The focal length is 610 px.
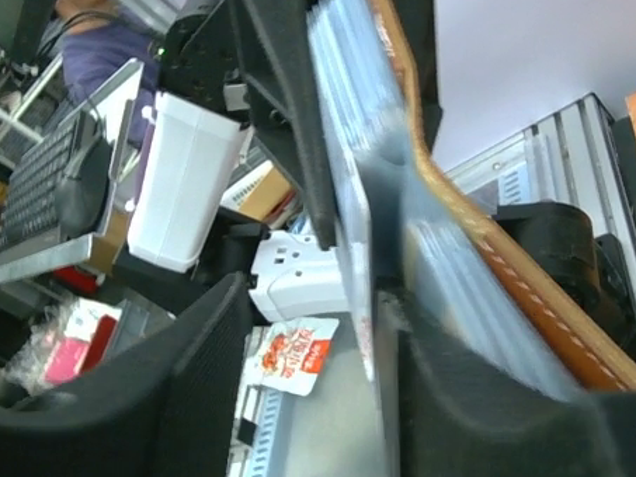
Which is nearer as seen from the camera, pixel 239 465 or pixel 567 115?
pixel 567 115

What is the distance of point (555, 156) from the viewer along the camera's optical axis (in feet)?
2.153

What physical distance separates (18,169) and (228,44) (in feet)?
2.001

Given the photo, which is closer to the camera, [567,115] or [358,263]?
[358,263]

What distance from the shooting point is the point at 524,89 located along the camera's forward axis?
68.0cm

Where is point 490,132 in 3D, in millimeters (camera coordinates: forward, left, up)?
(733, -213, 131)

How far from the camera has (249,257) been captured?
1.602 ft

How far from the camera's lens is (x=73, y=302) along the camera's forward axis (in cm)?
388.0

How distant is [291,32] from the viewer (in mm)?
165

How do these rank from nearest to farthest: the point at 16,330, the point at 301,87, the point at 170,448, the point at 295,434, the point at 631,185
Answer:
the point at 170,448 → the point at 301,87 → the point at 631,185 → the point at 295,434 → the point at 16,330

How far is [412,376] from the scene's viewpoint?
0.092m

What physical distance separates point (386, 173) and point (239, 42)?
0.100 m

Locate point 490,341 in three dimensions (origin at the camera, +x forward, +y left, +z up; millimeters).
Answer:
(99, -28, -17)

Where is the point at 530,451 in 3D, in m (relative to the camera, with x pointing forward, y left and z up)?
(0.045, -0.016, -0.016)

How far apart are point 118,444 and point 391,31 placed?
0.106 m

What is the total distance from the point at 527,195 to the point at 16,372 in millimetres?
3822

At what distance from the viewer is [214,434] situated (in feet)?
0.372

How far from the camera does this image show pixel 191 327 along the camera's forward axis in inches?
4.29

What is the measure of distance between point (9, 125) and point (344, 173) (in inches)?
175.80

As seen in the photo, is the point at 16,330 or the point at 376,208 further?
the point at 16,330

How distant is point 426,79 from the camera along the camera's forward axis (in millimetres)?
186

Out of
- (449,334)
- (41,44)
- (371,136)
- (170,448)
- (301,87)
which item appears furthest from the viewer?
(41,44)

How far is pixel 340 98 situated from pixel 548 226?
1.064 ft
